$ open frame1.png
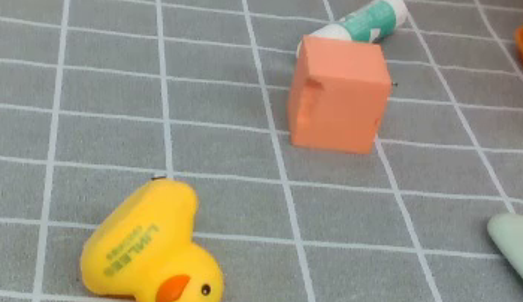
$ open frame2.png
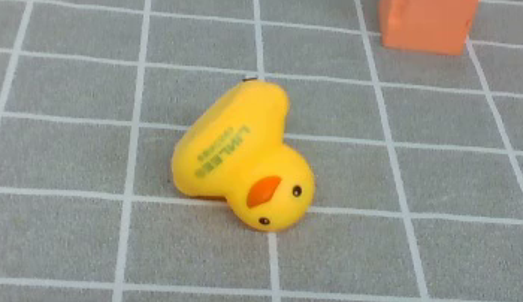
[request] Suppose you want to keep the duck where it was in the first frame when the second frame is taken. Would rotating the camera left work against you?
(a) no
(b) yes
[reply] (b) yes
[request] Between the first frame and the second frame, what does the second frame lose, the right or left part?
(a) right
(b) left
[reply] (a) right
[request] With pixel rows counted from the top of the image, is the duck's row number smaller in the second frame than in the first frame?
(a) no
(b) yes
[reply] (b) yes
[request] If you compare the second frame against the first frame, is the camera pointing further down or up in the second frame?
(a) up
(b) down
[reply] (b) down
